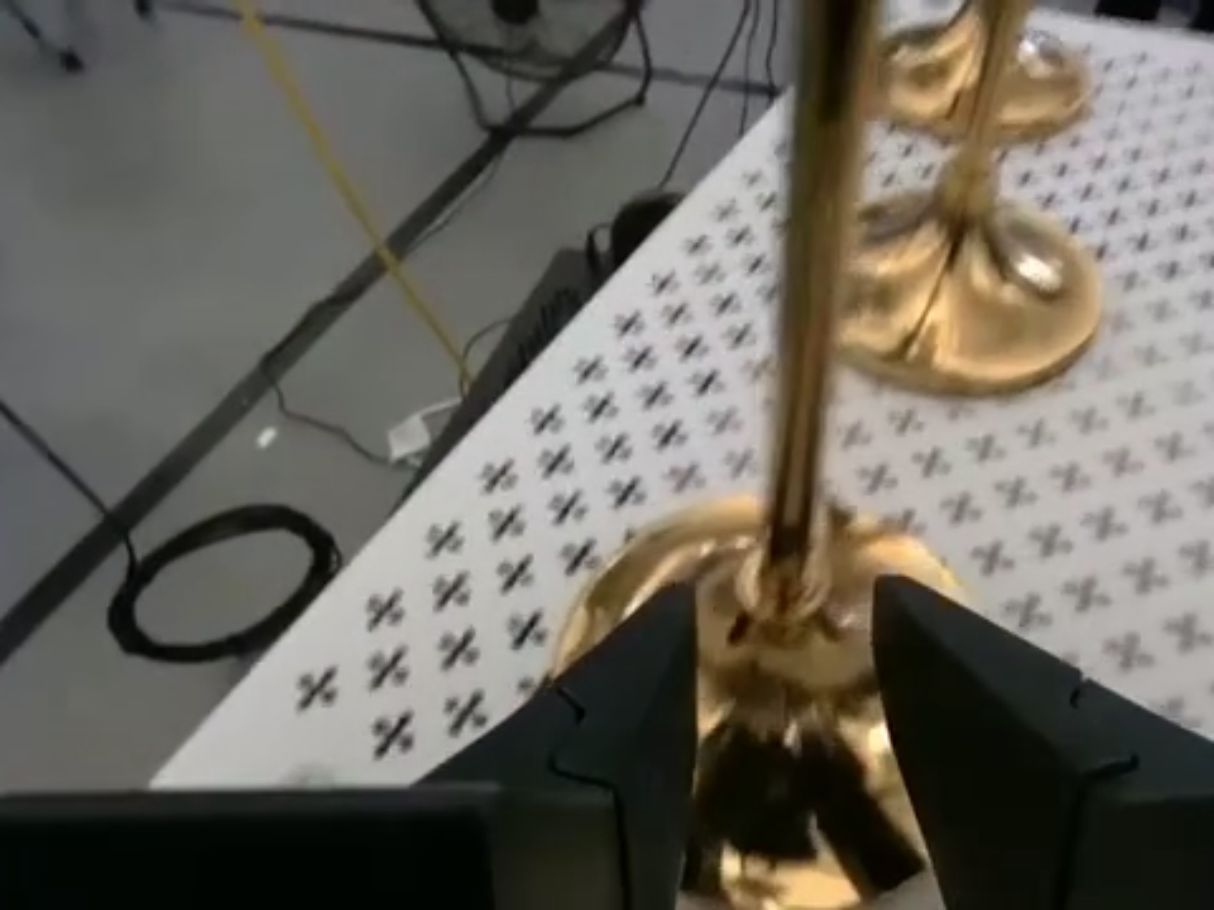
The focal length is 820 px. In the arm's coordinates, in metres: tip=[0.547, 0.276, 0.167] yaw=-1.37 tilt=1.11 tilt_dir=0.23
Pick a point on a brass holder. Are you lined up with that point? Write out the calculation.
Brass holder: pixel (805, 832)
Where the gripper would land if lowered straight down: (777, 605)
Gap right in the picture ≈ 0.002 m
Gap up in the picture ≈ -0.024 m
Picture right, in the arm's axes = (cos(yaw), sin(yaw)) = (cos(-1.37), sin(-1.37)) = (0.199, -0.980)
Picture up, in the arm's axes = (-sin(yaw), cos(yaw)) = (0.980, 0.199)
Move = gap right * picture right + gap up * picture up = 0.002 * (0.199, -0.980) + (-0.024) * (0.980, 0.199) = (-0.023, -0.007) m
New position = tip + move = (0.547, 0.276) + (-0.023, -0.007) = (0.524, 0.269) m
Length of the move = sqrt((-0.023)^2 + (-0.007)^2) = 0.024 m
Lined up (within 0.02 m)? 0.024 >= 0.02, so no
